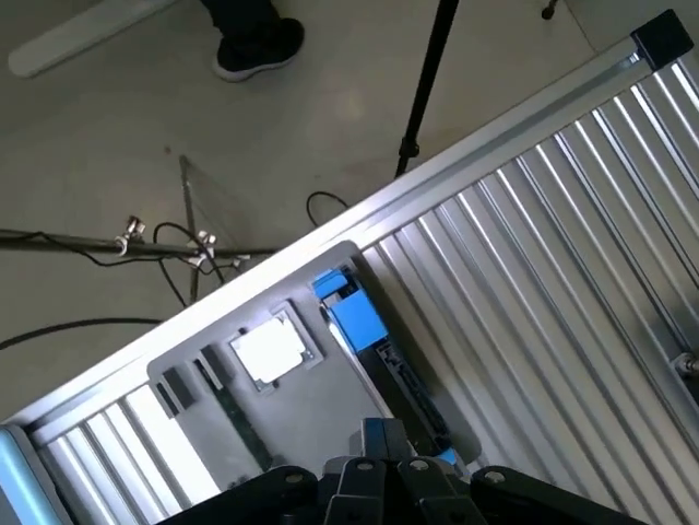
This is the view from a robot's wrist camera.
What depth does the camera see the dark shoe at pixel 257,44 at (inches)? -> 45.6
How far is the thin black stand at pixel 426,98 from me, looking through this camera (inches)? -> 24.7
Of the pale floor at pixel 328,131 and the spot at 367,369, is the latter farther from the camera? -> Nope
